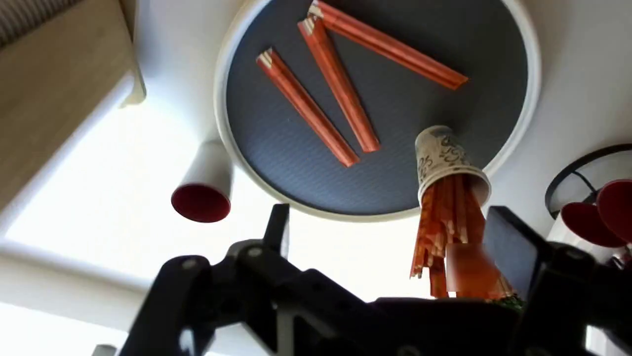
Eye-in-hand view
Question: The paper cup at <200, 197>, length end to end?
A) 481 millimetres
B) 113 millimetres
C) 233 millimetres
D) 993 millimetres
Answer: B

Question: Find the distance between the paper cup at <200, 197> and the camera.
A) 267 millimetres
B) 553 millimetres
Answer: B

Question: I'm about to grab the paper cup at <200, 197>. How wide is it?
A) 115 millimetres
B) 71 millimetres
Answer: B

